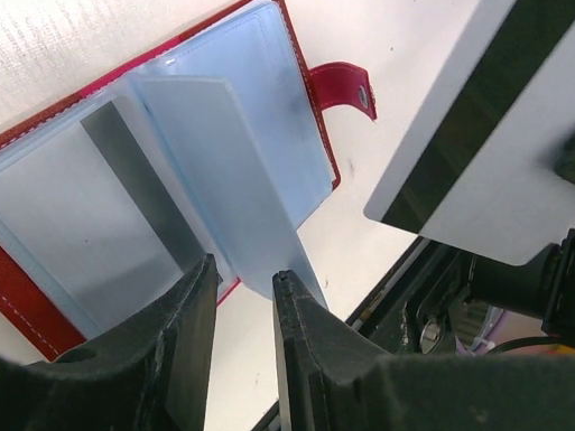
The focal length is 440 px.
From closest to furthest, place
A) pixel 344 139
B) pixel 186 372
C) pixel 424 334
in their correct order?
pixel 186 372 → pixel 344 139 → pixel 424 334

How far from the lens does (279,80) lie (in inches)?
7.48

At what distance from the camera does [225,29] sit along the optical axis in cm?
16.8

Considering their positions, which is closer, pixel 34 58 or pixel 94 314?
pixel 34 58

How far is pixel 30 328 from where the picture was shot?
0.14 meters

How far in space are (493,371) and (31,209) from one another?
13.2cm

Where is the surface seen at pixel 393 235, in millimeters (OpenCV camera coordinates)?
(71, 14, 298)

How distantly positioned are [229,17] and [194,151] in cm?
6.6

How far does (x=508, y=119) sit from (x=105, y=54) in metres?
0.12

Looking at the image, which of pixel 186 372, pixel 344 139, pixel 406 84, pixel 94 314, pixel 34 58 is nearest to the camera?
pixel 186 372

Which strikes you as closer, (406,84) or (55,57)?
(55,57)

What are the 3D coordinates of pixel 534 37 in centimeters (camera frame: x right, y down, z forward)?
(4.9, -3.6, 9.1)

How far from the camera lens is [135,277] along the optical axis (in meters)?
0.16

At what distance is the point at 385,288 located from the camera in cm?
31.1

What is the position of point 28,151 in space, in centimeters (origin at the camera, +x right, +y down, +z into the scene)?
(-7.6, -1.9, 12.5)

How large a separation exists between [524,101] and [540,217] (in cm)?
3.8

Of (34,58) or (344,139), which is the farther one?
(344,139)

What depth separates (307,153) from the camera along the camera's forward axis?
0.689 ft

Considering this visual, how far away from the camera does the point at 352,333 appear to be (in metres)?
0.09

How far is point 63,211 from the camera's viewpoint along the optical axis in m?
0.13

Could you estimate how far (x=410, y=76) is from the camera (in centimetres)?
28.1

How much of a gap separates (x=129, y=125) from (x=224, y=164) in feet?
0.12

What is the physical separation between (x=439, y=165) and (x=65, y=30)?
118 mm
